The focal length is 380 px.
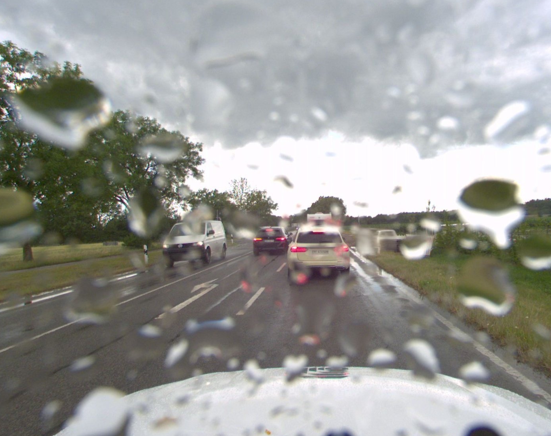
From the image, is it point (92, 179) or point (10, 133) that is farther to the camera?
point (92, 179)

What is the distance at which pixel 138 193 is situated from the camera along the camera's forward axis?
36793mm

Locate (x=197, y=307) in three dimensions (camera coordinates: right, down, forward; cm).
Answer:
(-144, 168, 746)

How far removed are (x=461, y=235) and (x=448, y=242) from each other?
45.4 inches

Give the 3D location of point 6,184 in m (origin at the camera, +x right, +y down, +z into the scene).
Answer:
(-12.82, -1.60, 19.87)

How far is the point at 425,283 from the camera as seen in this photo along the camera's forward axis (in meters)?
8.56

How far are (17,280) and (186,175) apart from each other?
21025 millimetres

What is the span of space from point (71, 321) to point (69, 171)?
55.2 ft

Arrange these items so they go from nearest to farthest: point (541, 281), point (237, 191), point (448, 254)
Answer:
1. point (541, 281)
2. point (448, 254)
3. point (237, 191)

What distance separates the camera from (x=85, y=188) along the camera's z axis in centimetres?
2082

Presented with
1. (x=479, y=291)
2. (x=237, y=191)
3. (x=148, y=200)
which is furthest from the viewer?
(x=237, y=191)

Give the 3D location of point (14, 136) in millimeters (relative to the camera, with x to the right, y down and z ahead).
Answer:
(-12293, -3783, 19582)

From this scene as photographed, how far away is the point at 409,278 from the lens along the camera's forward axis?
9654mm

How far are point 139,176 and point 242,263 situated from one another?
62.9 feet

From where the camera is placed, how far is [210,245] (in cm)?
1766

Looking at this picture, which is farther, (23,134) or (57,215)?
(57,215)

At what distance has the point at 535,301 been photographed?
7237 mm

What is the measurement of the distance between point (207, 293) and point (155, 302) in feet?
3.83

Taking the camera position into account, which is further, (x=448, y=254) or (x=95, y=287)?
(x=448, y=254)

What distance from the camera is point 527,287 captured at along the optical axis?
9.66 m

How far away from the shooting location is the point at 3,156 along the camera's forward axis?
20.4m

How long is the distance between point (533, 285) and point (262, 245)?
40.6 feet

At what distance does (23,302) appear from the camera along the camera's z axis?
32.2 ft
